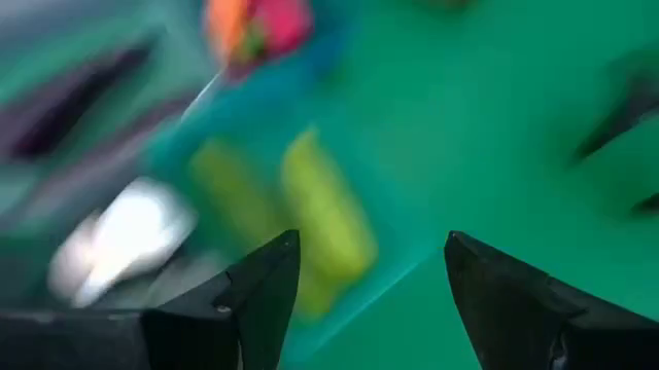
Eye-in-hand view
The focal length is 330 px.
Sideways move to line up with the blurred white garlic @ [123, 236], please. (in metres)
Looks like 0.15 metres left.

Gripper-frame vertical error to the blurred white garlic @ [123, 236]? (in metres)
The gripper should go 0.05 metres down.

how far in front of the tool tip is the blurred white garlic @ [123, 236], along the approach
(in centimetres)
Something like 10 centimetres.

